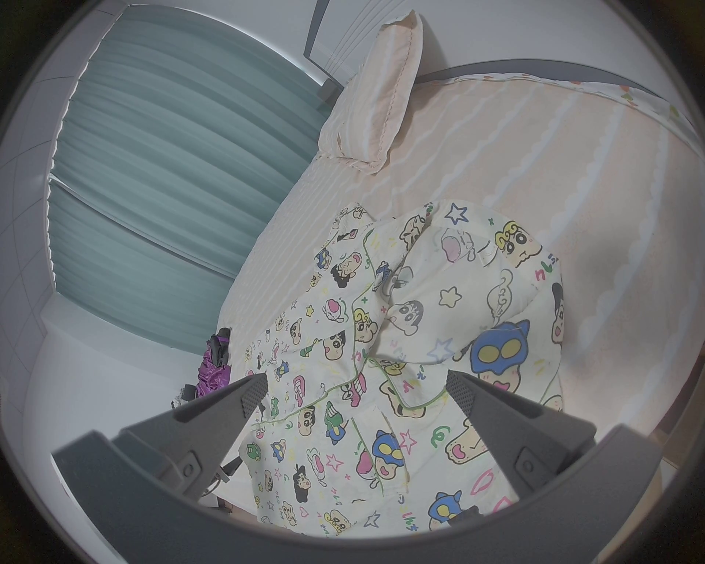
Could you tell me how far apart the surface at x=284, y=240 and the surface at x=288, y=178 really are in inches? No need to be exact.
About 37 inches.

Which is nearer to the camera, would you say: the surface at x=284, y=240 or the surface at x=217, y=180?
Should be the surface at x=284, y=240.

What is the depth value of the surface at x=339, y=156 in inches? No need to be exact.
Estimated at 22 inches.

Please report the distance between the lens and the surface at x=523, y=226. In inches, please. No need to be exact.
6 inches, roughly.

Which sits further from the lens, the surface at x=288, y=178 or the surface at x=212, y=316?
The surface at x=212, y=316 is further.

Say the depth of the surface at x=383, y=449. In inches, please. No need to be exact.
It's roughly 6 inches from the lens.

